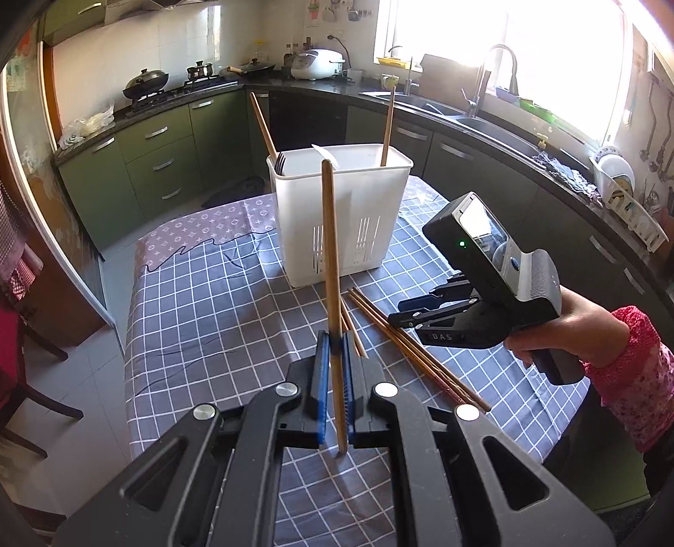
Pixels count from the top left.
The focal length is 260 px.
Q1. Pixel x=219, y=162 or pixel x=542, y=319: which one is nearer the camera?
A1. pixel x=542, y=319

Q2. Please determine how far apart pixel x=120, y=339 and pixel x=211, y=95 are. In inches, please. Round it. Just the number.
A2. 58

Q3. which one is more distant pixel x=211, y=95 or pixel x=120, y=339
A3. pixel x=211, y=95

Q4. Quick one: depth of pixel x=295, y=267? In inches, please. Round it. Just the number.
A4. 12

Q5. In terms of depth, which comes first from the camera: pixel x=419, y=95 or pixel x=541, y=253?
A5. pixel x=541, y=253

